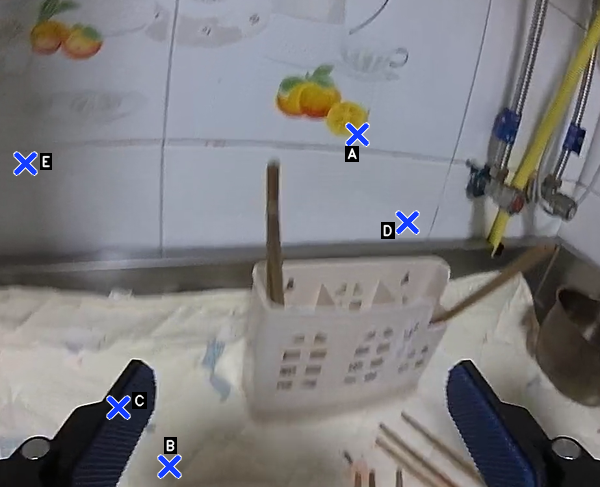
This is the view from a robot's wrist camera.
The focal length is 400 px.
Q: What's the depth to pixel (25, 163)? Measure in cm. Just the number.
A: 29.3
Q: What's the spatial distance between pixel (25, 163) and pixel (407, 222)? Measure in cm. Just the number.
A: 42.5
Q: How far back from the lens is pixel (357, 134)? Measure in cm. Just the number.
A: 39.9
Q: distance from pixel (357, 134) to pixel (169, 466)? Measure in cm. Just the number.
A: 36.2
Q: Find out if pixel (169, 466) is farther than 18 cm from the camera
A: Yes.
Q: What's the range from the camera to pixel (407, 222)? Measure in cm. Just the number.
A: 48.2
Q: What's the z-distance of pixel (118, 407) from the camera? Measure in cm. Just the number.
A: 8.5
